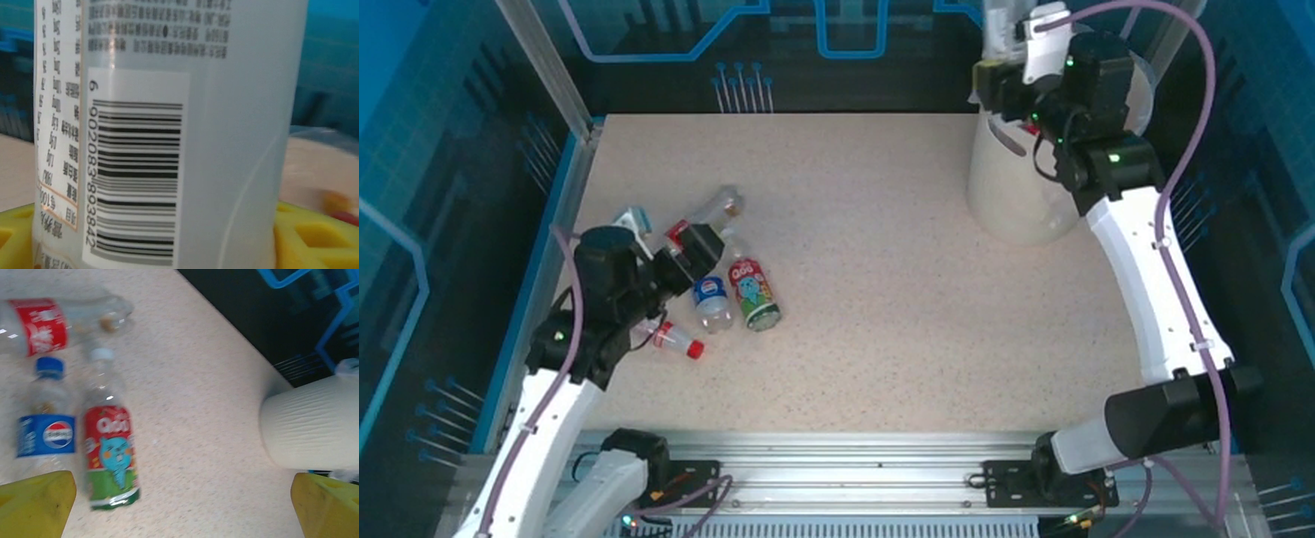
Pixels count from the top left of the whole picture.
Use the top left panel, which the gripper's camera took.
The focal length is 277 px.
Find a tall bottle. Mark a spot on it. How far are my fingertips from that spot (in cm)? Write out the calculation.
Where the fingertips would meet: pixel (148, 213), depth ≈ 9.3 cm
Tall bottle: pixel (179, 80), depth ≈ 5.1 cm
Ahead = object depth - fingertip depth = 5.1 - 9.3 = -4.2 cm
Right of the fingertips ≈ 0.5 cm
Down from the fingertips ≈ -4.0 cm
Distance = √(ahead² + right² + down²) = √((-4.2)² + 0.5² + (-4.0)²) = 5.8 cm
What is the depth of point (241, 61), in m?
0.052
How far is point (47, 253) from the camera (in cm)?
6.6
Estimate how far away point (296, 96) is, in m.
0.417
